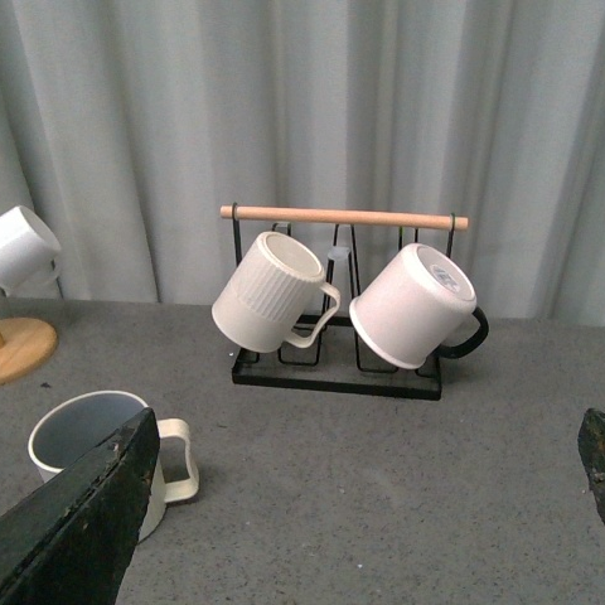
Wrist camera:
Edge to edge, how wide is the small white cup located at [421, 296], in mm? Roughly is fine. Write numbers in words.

One hundred fourteen millimetres

